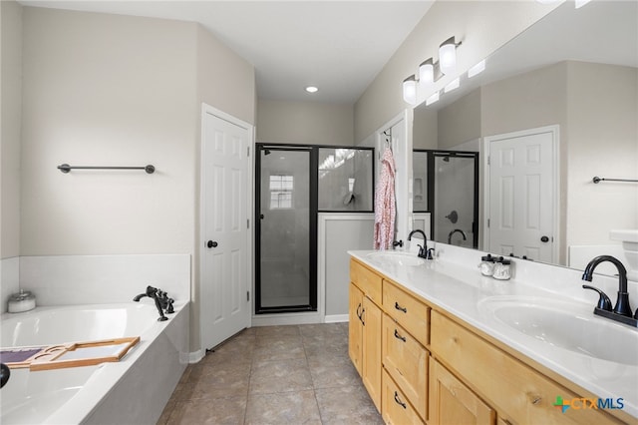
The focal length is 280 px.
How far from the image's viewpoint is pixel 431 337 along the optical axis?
111 centimetres

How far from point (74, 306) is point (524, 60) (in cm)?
324

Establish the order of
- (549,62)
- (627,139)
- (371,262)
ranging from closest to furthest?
(627,139)
(549,62)
(371,262)

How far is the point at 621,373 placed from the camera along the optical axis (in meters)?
0.58

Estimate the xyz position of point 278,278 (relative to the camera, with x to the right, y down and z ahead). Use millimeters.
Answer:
(-458, 752, 3199)

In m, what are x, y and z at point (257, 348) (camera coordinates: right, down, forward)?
(-0.55, 1.22, 2.53)

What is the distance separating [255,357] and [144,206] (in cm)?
155

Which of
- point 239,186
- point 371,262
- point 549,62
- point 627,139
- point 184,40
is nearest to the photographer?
point 627,139

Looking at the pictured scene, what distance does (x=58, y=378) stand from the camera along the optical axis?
1530 mm

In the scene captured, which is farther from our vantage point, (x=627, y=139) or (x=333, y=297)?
(x=333, y=297)

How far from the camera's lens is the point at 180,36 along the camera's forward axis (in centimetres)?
229

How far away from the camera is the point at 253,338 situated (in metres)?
2.73

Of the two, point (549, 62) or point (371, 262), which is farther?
point (371, 262)

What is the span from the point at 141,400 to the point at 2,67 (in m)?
2.44

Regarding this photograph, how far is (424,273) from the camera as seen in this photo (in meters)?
1.50

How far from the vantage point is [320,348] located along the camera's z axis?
8.32 ft

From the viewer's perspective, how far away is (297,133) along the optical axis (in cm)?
408

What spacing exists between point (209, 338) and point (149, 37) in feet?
8.34

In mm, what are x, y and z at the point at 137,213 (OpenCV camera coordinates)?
(-1458, 12, 2260)

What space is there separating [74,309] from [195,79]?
1.98m

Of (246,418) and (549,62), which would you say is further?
(246,418)

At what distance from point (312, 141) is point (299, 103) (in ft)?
1.87

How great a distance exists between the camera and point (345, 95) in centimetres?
379
